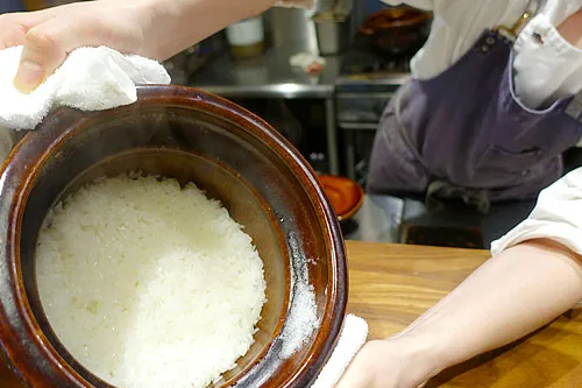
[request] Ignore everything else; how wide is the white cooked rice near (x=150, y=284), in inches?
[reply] 7.0 inches wide.
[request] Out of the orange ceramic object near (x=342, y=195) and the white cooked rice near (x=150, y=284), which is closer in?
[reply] Closer: the white cooked rice
